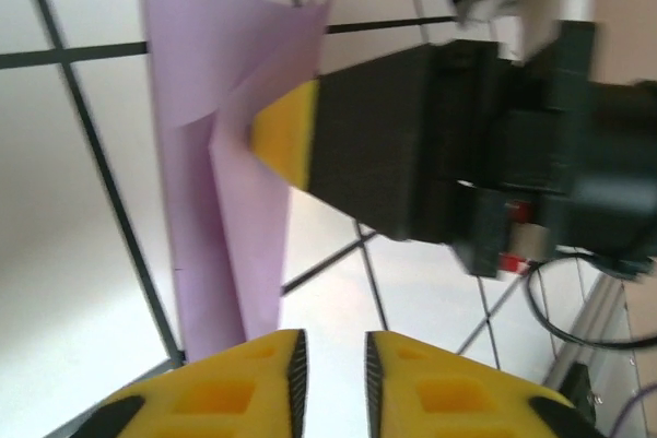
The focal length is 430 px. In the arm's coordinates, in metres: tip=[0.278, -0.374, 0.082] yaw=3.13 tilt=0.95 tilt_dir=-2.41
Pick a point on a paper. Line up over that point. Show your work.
Paper: at (229, 52)
Going straight down, the gripper lands at: (179, 312)
Gap right in the image ≈ 0.014 m
Gap up in the image ≈ 0.095 m
Image right, in the arm's axes = (cos(yaw), sin(yaw)) = (cos(3.13), sin(3.13)) = (-1.000, 0.012)
Image up, in the arm's axes = (-sin(yaw), cos(yaw)) = (-0.012, -1.000)
Move = gap right × image right + gap up × image up = 0.014 × (-1.000, 0.012) + 0.095 × (-0.012, -1.000) = (-0.015, -0.095) m
New position = tip + move = (0.278, -0.374) + (-0.015, -0.095) = (0.263, -0.469) m
Length of the move = √((-0.015)² + (-0.095)²) = 0.096 m
Lined up before the move (within 0.02 m)? 0.096 ≥ 0.02, so no
